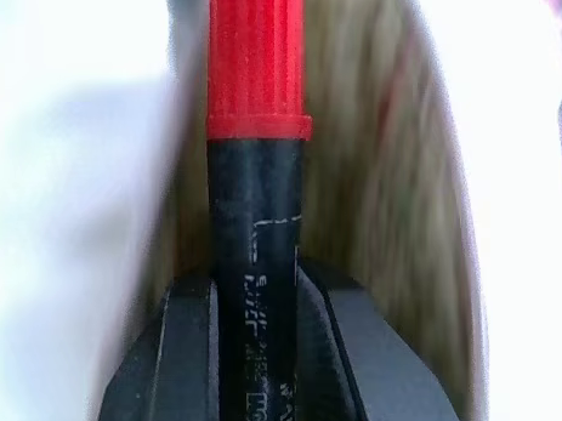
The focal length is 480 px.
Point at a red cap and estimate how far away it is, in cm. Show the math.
Position in the image: (255, 28)
Opposite edges: (209, 43), (302, 43)
Span in pixels = 302 - 209 = 93 px
Actual span ≈ 1.7 cm
Distance = focal length × actual span / span in pixels = 480 × 1.7 / 93 = 8.8 cm
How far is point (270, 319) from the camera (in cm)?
8.9
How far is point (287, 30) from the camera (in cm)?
8.7
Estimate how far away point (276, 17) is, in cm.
8.5
